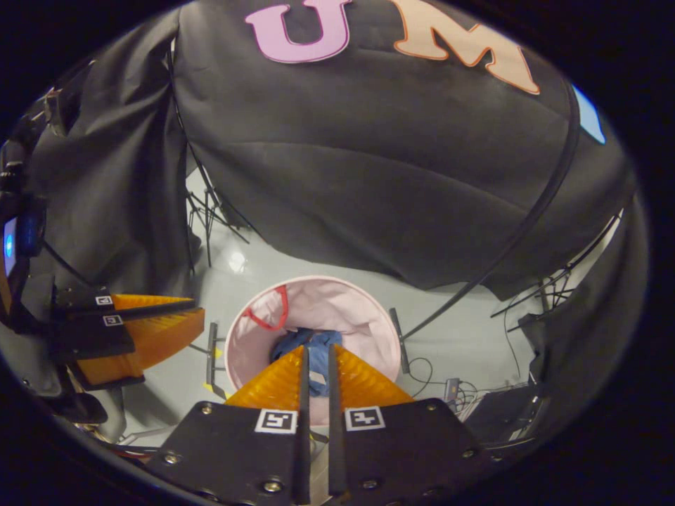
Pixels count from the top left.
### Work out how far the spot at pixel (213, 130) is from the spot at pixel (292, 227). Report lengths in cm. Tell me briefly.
Around 50.8 cm, point to point.

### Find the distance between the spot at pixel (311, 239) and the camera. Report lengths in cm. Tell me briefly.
Close to 89.1 cm.

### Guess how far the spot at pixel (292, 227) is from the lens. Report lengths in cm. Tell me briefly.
Estimated at 85.0 cm.

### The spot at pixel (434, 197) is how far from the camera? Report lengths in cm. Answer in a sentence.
I'd estimate 52.9 cm.

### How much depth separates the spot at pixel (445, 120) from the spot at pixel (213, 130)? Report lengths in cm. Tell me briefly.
Estimated 17.1 cm.

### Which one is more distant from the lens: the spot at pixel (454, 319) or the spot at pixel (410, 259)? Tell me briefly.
The spot at pixel (454, 319), I'd say.

